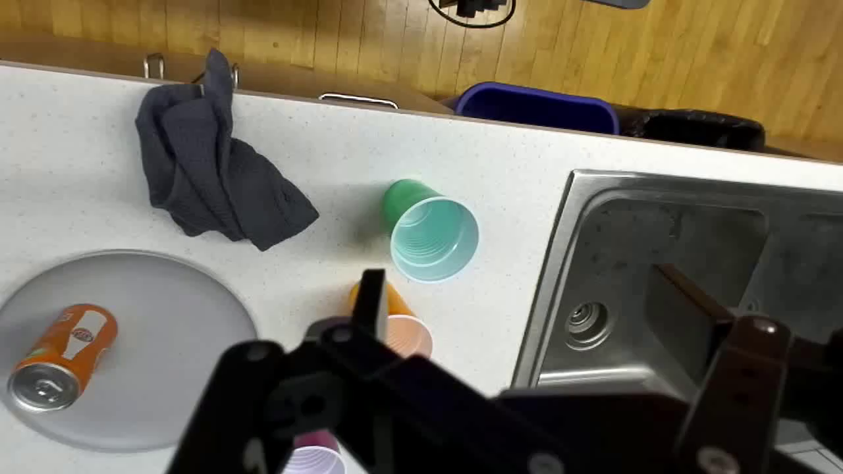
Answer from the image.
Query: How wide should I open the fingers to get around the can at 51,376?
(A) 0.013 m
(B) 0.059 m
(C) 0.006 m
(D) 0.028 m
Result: B
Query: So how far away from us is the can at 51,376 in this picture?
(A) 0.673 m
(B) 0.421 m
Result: B
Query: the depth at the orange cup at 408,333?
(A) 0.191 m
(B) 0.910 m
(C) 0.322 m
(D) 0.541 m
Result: D
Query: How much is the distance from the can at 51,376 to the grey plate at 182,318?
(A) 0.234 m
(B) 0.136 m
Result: B
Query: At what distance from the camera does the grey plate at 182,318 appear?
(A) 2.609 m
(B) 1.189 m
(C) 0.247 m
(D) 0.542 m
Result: D
